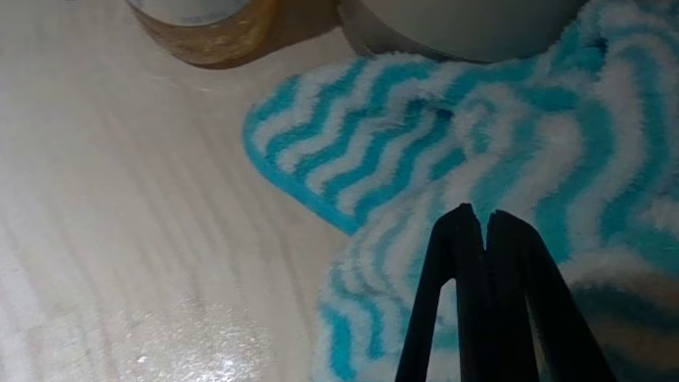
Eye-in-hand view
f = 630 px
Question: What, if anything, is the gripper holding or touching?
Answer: Nothing clearly; it is over the striped cloth

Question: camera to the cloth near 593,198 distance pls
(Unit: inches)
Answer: 6.3

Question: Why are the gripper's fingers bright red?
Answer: They aren't red; they are black

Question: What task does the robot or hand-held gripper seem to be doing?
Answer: It seems to be reaching for a striped cloth, perhaps to pick it up or move it.

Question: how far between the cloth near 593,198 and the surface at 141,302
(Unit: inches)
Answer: 8.4

